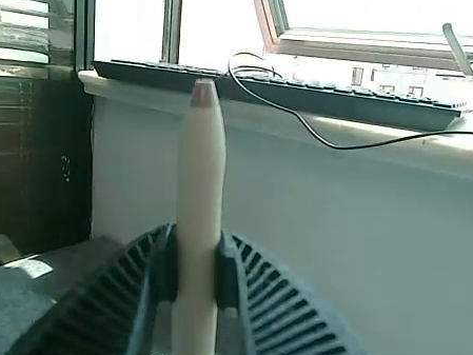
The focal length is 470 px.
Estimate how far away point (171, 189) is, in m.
0.627
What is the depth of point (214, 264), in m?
0.122
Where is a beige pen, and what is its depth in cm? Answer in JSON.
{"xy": [202, 154], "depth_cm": 11.1}
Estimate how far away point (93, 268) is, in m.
0.671
